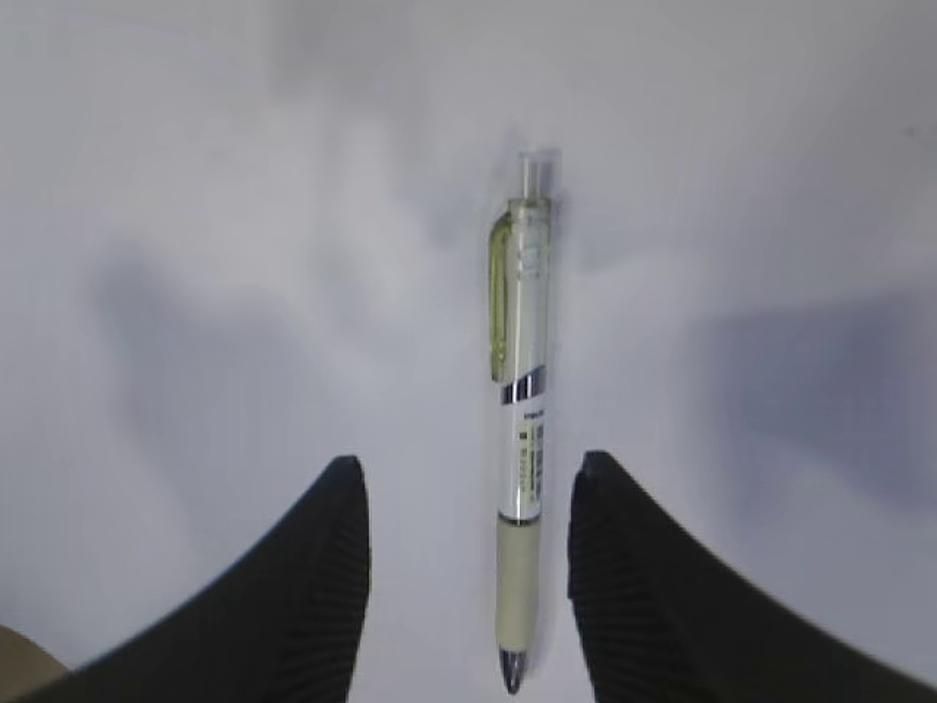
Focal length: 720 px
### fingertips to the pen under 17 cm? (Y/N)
Y

